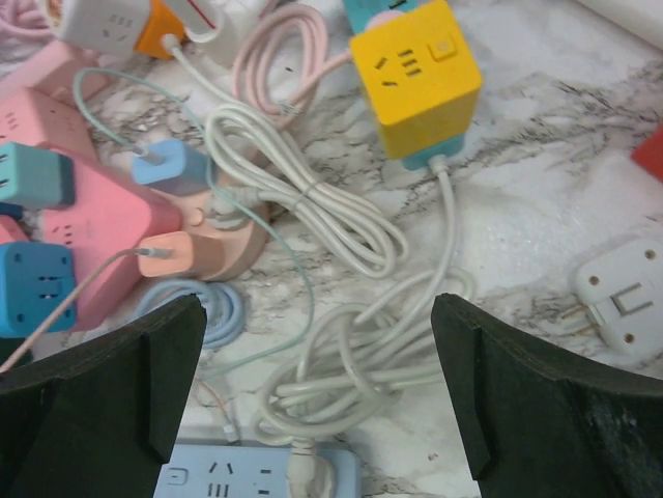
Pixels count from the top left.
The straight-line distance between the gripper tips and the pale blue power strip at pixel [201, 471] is 8.8 inches.
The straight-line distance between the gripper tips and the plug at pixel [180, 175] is 7.0 inches.
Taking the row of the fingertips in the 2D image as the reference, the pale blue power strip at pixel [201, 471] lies below it.
